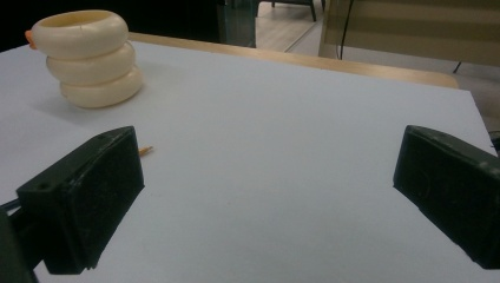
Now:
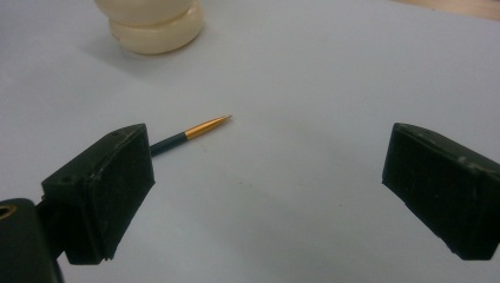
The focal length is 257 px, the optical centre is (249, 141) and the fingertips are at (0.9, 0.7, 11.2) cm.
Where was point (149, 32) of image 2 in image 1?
[93, 90]
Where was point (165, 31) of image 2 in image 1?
[107, 89]
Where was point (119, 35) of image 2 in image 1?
[67, 94]
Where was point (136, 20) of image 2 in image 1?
[81, 81]
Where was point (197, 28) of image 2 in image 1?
[136, 88]
